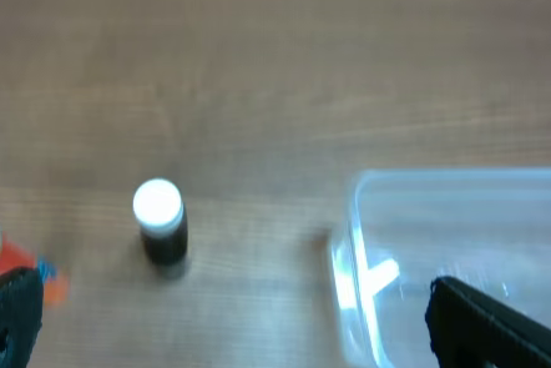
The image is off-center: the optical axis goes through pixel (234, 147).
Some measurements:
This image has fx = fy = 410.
Prompt: Suppose the camera sits at the origin with axes x right, y down, z forward. Where, in cm, is the smaller dark bottle?
Response: [-4.5, 3.7, 24.5]

